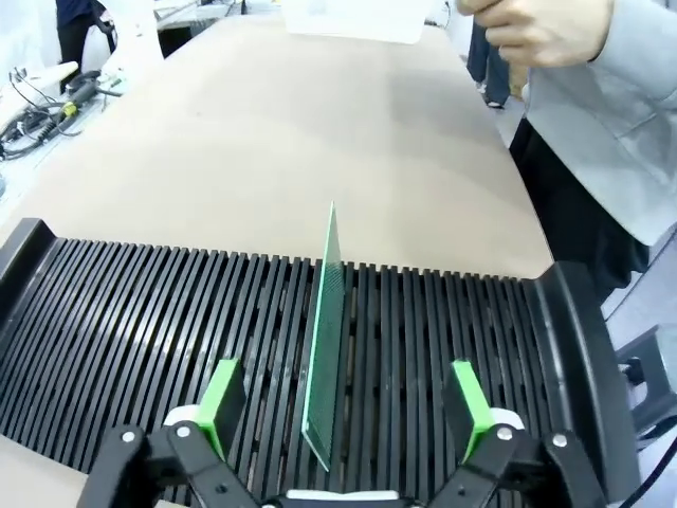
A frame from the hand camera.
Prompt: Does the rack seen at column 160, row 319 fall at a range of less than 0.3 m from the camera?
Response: yes

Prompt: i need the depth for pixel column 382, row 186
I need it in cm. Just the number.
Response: 36.5

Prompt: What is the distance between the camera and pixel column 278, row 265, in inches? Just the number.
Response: 10.6

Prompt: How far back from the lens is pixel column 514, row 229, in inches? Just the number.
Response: 13.2

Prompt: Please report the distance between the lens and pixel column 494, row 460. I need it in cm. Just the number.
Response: 7.8

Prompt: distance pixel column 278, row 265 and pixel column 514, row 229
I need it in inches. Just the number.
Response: 8.9

